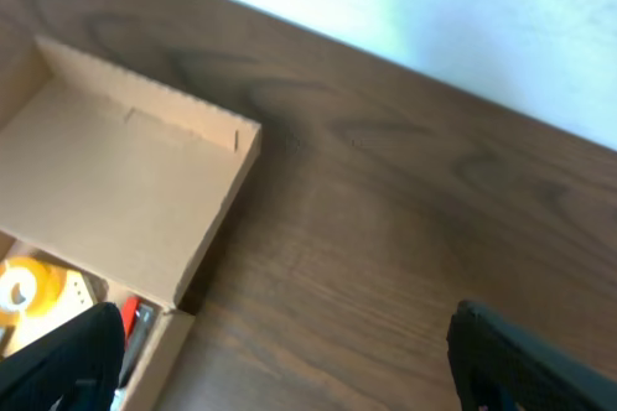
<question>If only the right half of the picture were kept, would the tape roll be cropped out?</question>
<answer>yes</answer>
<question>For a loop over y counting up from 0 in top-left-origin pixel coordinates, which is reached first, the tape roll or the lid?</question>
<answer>the lid</answer>
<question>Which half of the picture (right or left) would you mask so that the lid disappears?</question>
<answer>left</answer>
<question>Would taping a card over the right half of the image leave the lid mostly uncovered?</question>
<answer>yes</answer>
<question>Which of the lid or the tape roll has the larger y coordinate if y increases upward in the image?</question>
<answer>the lid</answer>
